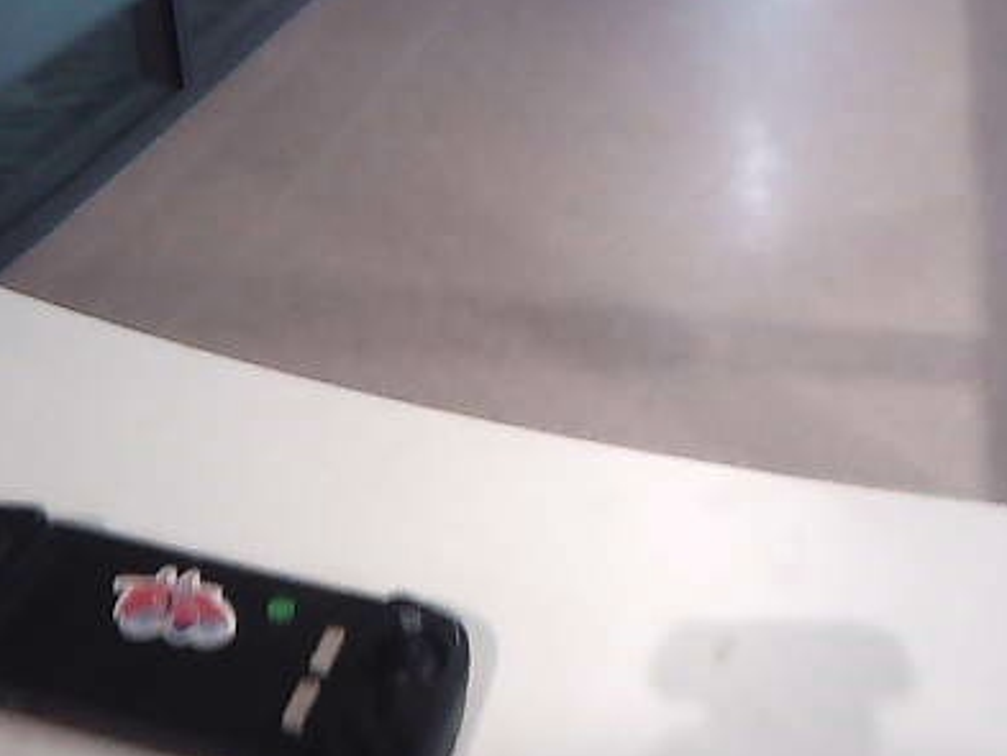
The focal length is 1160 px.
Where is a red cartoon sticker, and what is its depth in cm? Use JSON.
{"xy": [183, 611], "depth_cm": 42.8}
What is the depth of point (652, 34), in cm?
251.8
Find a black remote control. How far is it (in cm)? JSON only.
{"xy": [321, 688], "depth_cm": 39.3}
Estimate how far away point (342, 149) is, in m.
2.119
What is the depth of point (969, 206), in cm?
202.0
